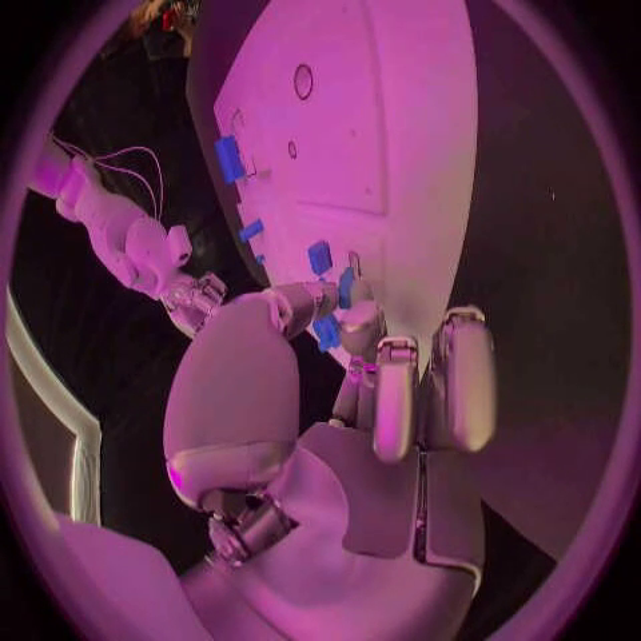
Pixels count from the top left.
Q: is the surface at 409,175 closer than 20 cm to the camera
(Y/N)
A: Y.
Q: is the surface at 381,184 closer than 20 cm to the camera
(Y/N)
A: Y.
Q: is the surface at 440,198 closer than 5 cm to the camera
(Y/N)
A: N.
Q: is the surface at 322,130 closer than 5 cm to the camera
(Y/N)
A: N.
Q: is the surface at 342,168 closer than 7 cm to the camera
(Y/N)
A: N.
